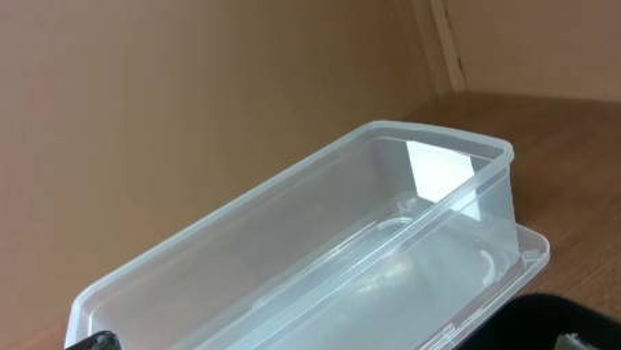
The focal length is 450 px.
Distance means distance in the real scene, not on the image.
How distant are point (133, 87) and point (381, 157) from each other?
0.321 meters

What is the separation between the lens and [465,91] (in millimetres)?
759

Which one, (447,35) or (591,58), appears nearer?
(591,58)

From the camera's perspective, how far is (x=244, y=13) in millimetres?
599

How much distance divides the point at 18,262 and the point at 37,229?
1.79 inches

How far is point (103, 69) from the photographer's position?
54.5cm

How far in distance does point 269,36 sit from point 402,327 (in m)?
0.436

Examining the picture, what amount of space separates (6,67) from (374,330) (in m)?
0.478

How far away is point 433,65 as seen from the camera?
74.9 centimetres

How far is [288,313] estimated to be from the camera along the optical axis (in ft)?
0.800

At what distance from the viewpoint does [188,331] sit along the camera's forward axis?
16.29 inches

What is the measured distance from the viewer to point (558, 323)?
10.27 inches

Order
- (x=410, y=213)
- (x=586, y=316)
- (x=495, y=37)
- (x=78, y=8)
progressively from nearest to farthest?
(x=586, y=316)
(x=410, y=213)
(x=78, y=8)
(x=495, y=37)

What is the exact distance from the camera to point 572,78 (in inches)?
22.47

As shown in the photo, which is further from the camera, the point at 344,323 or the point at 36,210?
the point at 36,210

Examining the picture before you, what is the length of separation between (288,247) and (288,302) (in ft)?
0.175

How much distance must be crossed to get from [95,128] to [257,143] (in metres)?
0.206

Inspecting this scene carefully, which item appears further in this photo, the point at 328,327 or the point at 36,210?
the point at 36,210

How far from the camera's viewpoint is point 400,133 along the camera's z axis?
424 millimetres

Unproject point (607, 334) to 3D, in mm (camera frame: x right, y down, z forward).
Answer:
(167, 89, 235)

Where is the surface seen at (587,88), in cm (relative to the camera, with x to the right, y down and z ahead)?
(35.9, -11.2, 55.7)

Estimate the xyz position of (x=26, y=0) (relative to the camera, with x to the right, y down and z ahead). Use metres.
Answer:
(-0.305, -0.187, 0.501)

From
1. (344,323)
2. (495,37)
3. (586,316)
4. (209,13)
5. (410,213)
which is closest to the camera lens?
(586,316)
